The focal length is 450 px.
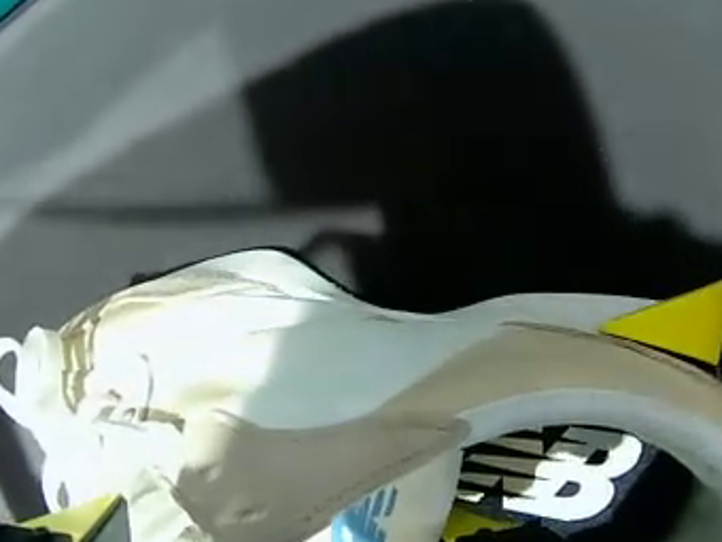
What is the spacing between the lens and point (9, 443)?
26.2cm

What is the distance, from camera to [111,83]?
0.20 m

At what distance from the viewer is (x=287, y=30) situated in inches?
6.59

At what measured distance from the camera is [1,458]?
0.27 meters

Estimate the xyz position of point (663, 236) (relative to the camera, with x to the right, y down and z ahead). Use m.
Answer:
(0.108, -0.016, 0.133)

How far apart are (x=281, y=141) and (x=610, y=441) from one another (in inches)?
6.11

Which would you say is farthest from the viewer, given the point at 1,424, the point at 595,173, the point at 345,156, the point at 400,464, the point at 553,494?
the point at 1,424

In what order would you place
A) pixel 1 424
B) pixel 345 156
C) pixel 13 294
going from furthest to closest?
pixel 1 424 → pixel 13 294 → pixel 345 156

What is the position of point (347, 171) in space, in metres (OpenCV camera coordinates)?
(-0.004, -0.037, 0.166)

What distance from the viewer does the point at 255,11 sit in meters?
0.17

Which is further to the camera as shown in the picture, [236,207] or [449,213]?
[236,207]

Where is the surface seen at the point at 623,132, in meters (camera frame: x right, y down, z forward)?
(0.094, -0.051, 0.135)

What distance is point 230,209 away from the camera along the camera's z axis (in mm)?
182

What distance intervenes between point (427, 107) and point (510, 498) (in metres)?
0.13

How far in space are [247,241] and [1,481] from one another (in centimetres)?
35.5

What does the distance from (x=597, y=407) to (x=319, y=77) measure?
148mm

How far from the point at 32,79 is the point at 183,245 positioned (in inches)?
7.04

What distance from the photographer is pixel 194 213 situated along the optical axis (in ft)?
0.61

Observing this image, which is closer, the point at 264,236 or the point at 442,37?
the point at 442,37

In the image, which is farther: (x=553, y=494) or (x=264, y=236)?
(x=264, y=236)

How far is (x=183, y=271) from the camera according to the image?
18.0 cm

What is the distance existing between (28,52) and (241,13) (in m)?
0.18

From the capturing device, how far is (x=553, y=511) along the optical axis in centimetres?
11.2
